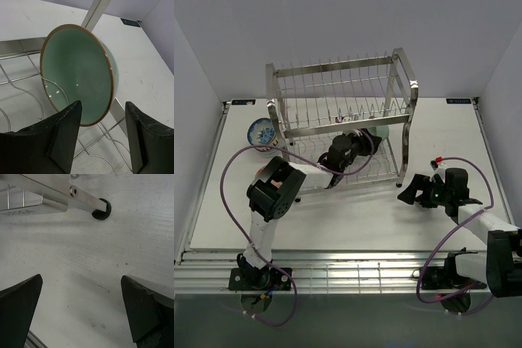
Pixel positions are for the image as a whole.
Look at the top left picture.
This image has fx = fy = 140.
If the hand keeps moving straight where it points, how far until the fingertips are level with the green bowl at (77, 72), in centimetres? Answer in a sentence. The gripper's remaining advance to be level with the green bowl at (77, 72) is 6.2 cm.
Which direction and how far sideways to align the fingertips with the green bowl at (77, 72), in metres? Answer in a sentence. The horizontal offset in the image from the tool tip to the green bowl at (77, 72) is 0.037 m to the left.
